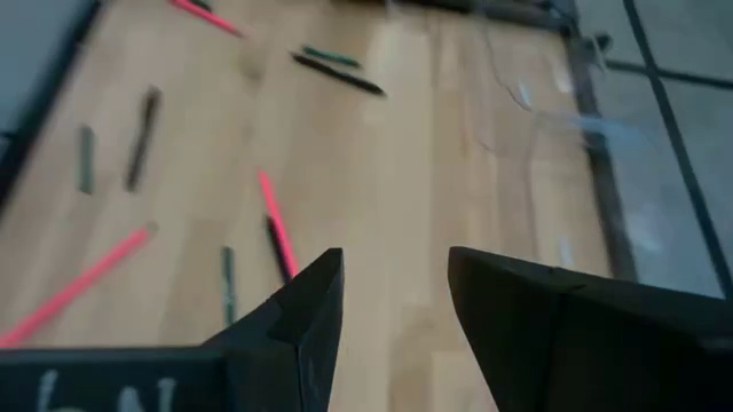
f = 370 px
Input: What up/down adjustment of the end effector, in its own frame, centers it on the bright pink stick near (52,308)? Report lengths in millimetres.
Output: down: 167 mm
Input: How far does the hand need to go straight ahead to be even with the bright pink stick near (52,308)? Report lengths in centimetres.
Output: ~21 cm
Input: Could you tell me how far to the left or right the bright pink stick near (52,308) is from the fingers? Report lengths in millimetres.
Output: left: 321 mm
